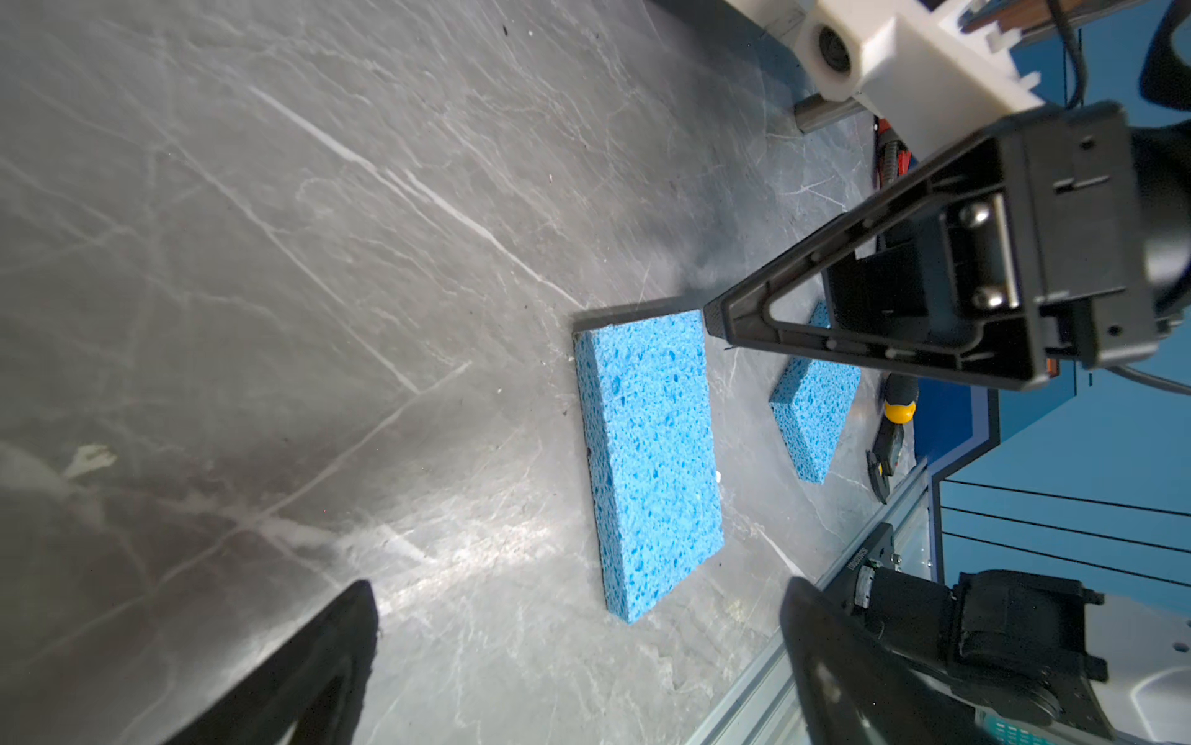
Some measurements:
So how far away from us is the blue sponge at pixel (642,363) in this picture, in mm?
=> About 187 millimetres.
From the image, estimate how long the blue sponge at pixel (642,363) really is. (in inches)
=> Best guess, 4.7 inches.
